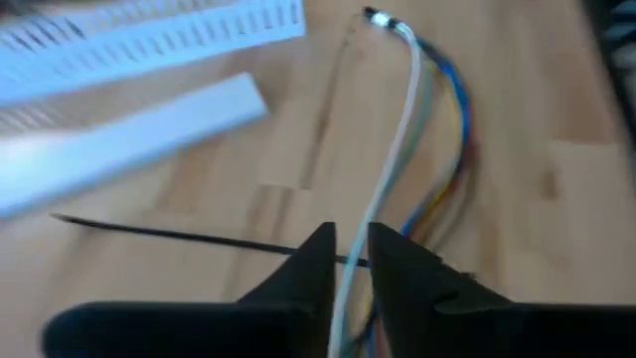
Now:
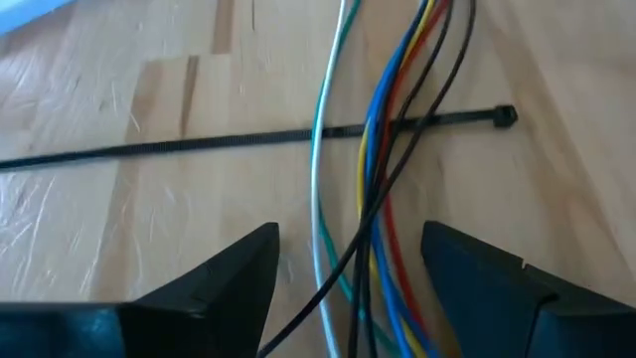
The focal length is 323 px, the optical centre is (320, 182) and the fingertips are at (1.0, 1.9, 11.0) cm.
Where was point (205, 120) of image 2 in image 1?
[290, 236]
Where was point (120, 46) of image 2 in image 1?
[246, 170]
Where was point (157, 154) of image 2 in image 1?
[259, 251]
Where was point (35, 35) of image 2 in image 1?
[200, 151]
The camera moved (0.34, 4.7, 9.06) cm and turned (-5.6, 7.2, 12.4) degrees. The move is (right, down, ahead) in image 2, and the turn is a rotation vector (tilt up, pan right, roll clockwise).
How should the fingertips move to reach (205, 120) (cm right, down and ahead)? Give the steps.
Same point in image 1: (290, 236)
Lens distortion: small
Corrected for the turn = (290, 236) rotated by (5.6, -7.2, -12.4) degrees = (258, 214)
Disparity in y = 214 − 120 = 94 px
Pixels from centre = 214 − 182 = 32 px
Depth = (focal length × move down − pixels from centre × move ahead) ÷ disparity = (323 × 4.7 − 32 × 9.06) ÷ 94 = (1518.1 − 289.92) ÷ 94 = 1228.18 ÷ 94 = 13.1 cm
Right of the camera = (x − centre x) × depth ÷ focal length = (205 − 320) × 13.1 ÷ 323 = -4.7 cm
Down from the camera = (y − centre y) × depth ÷ focal length = (120 − 182) × 13.1 ÷ 323 = -2.5 cm
From the fingertips = (right, down, depth) − fingertips = (-4.7, -2.5, 13.1) − (1.0, 1.9, 11.0) = (-5.7, -4.4, 2.1) cm
Between the fingers? no
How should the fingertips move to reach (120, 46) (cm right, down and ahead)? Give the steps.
Same point in image 1: (246, 170)
Lens distortion: small
Corrected for the turn = (246, 170) rotated by (5.6, -7.2, -12.4) degrees = (197, 159)
Disparity in y = 159 − 46 = 113 px
Pixels from centre = 159 − 182 = -23 px
Depth = (focal length × move down − pixels from centre × move ahead) ÷ disparity = (323 × 4.7 − (-23) × 9.06) ÷ 113 = (1518.1 − (-208.38)) ÷ 113 = 1726.48 ÷ 113 = 15.3 cm
Right of the camera = (x − centre x) × depth ÷ focal length = (120 − 320) × 15.3 ÷ 323 = -9.5 cm
Down from the camera = (y − centre y) × depth ÷ focal length = (46 − 182) × 15.3 ÷ 323 = -6.4 cm
From the fingertips = (right, down, depth) − fingertips = (-9.5, -6.4, 15.3) − (1.0, 1.9, 11.0) = (-10.5, -8.3, 4.3) cm
Between the fingers? no
